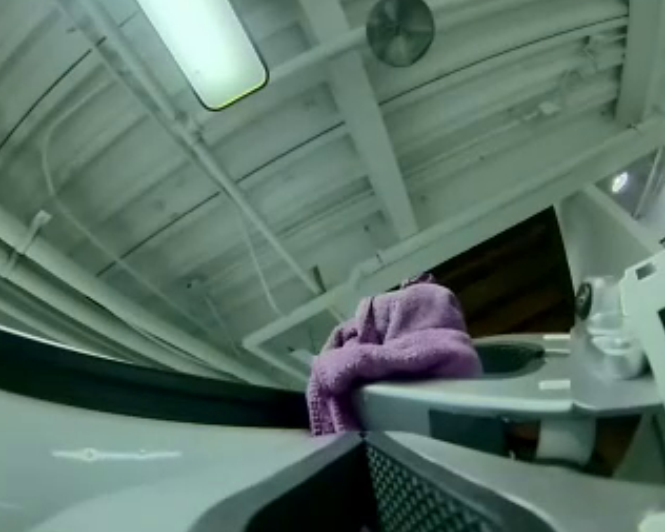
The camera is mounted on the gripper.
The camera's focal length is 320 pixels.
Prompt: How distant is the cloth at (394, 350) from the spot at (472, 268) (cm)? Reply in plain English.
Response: ~191.6 centimeters

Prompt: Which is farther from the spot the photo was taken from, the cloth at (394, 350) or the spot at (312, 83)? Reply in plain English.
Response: I'd go with the spot at (312, 83).

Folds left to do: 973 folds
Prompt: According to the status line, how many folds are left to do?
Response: There are 973 folds left to do.

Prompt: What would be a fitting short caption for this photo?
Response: Purple cloth beneath a beamed ceiling

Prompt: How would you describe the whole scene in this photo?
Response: The camera looks up at a pale ceiling with exposed beams, pipes and a bright rectangular light. A purple cloth is draped over the end of a light-colored piece of equipment, and dark gripper parts show at the bottom edge.

